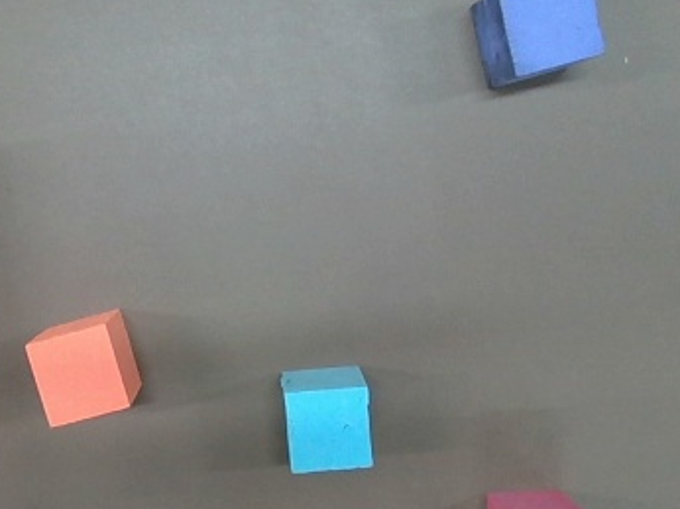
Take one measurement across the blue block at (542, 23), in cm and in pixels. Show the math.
Physical size ~ 7.6 cm
Opposite edges: (478, 42), (595, 9)
Apparent size = sqrt((595 - 478)**2 + (42 - 9)**2) = 122 px
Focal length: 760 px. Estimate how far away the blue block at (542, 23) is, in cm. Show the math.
Depth = focal length * physical size / apparent size = 760 * 7.6 / 122 = 47.3 cm
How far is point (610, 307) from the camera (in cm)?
57.0
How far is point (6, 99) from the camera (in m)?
0.558
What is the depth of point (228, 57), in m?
0.548
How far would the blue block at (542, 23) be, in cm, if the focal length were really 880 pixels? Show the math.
Depth = focal length * physical size / apparent size = 880 * 7.6 / 122 = 54.8 cm
